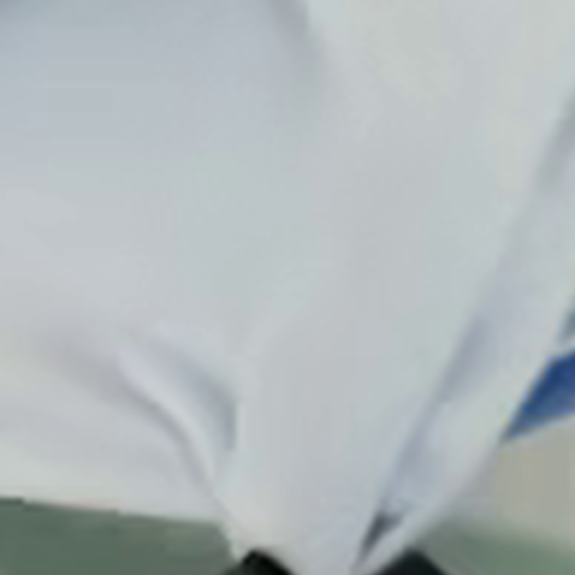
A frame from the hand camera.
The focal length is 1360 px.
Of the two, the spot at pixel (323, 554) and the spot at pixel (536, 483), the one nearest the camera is the spot at pixel (323, 554).
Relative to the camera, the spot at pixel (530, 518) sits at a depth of 32.7 centimeters.
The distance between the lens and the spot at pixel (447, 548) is 34.0 centimeters.
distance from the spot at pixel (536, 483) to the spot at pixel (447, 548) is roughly 3.2 centimeters
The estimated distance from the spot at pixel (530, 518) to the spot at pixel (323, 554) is 15.0 centimeters.
